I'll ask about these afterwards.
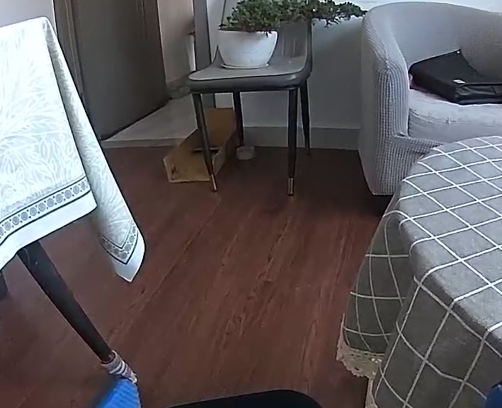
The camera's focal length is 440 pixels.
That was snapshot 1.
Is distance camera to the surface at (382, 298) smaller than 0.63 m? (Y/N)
Y.

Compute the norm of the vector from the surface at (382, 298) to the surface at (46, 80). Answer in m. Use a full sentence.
A string stretched from the surface at (382, 298) to the surface at (46, 80) would measure 0.49 m.

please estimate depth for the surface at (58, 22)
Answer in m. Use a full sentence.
The surface at (58, 22) appears at a camera distance of 2.03 m.

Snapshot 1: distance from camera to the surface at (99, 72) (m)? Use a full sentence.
Relative to the camera, the surface at (99, 72) sits at a depth of 2.39 m.

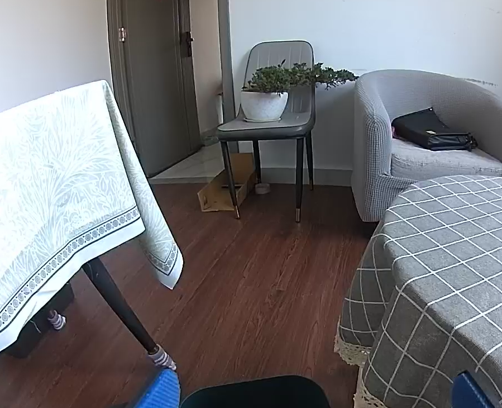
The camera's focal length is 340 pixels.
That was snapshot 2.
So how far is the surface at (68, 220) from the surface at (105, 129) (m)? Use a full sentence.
As the crow flies, the surface at (68, 220) to the surface at (105, 129) is 0.16 m.

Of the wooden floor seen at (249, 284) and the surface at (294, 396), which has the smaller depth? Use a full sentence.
Weighing the wooden floor seen at (249, 284) against the surface at (294, 396) for camera distance, the nearer is the surface at (294, 396).

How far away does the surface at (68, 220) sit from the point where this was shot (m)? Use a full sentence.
From the viewpoint of this photo, the surface at (68, 220) is 0.50 m away.

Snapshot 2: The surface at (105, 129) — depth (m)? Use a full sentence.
The camera sees the surface at (105, 129) at a depth of 0.55 m.

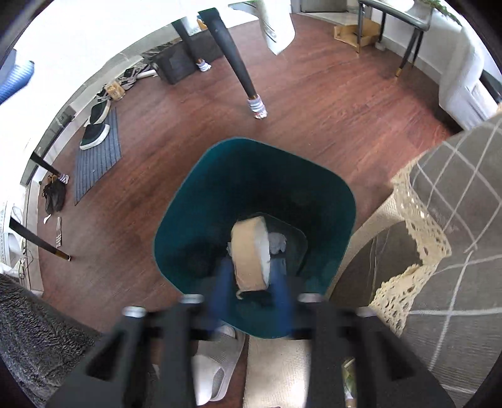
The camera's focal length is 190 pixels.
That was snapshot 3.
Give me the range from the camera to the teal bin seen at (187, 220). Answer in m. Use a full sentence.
The camera sees the teal bin seen at (187, 220) at a depth of 0.29 m.

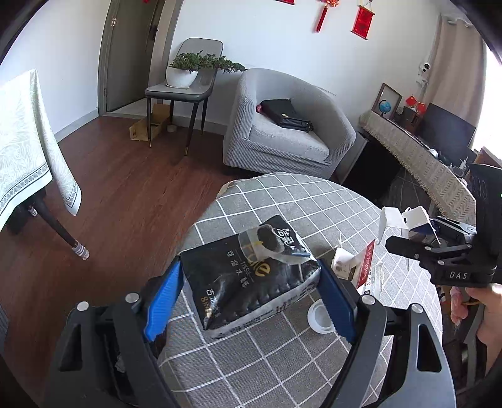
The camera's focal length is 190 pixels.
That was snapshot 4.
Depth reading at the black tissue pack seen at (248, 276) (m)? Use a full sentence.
The camera is separated from the black tissue pack seen at (248, 276) by 0.10 m.

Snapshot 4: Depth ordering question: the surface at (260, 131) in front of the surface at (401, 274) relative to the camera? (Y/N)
N.

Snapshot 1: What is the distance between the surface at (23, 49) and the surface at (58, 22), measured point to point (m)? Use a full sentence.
The distance separating the surface at (23, 49) and the surface at (58, 22) is roughly 1.89 m.

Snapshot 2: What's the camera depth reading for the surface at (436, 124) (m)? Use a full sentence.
The surface at (436, 124) has a depth from the camera of 1.36 m.

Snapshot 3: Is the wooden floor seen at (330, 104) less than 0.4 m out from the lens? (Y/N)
N.

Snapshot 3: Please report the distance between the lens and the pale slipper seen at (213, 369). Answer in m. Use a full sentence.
The distance from the camera to the pale slipper seen at (213, 369) is 0.32 m.

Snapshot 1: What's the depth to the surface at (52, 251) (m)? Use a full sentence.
The z-distance from the camera to the surface at (52, 251) is 1.39 m.

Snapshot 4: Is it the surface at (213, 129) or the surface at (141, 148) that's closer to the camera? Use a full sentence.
Between the surface at (141, 148) and the surface at (213, 129), the nearer to the camera turns out to be the surface at (141, 148).

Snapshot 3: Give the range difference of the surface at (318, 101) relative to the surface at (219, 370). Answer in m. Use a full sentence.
From the viewpoint, the surface at (318, 101) is farther than the surface at (219, 370) by approximately 0.30 m.

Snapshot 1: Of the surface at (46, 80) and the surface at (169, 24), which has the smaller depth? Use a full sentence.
Measured from the camera, the closer of the surface at (46, 80) and the surface at (169, 24) is the surface at (46, 80).

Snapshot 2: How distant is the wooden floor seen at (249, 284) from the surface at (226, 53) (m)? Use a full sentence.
The segment joining the surface at (226, 53) and the wooden floor seen at (249, 284) has a length of 1.32 m.

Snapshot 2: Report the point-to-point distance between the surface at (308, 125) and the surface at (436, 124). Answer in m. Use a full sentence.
The vector from the surface at (308, 125) to the surface at (436, 124) has a length of 0.58 m.

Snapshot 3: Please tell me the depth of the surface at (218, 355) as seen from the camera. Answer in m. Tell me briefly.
The depth of the surface at (218, 355) is 0.36 m.

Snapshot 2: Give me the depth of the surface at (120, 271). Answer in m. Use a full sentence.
Relative to the camera, the surface at (120, 271) sits at a depth of 1.35 m.

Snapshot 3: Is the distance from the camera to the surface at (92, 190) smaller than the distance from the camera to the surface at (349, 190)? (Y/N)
N.

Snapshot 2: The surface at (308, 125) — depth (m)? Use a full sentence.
Relative to the camera, the surface at (308, 125) sits at a depth of 1.44 m.

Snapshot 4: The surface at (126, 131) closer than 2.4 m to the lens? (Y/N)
Y.

